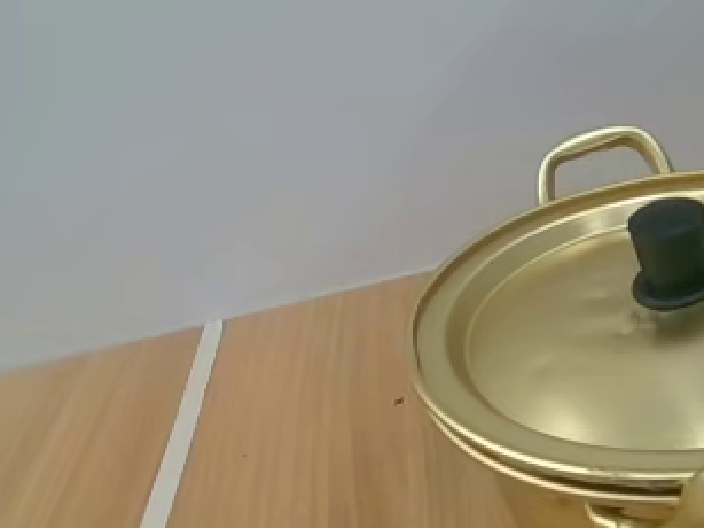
Between the surface at <627, 212> and the surface at <150, 177>, the lens is nearest to the surface at <627, 212>.
Between the surface at <606, 33> and the surface at <8, 400>, the nearer to the camera turns out to be the surface at <606, 33>.
From the viewpoint of this photo, the surface at <163, 396> is 456 mm away.
The distance separating the surface at <163, 396> and the surface at <8, 400> is roughly 105 mm.
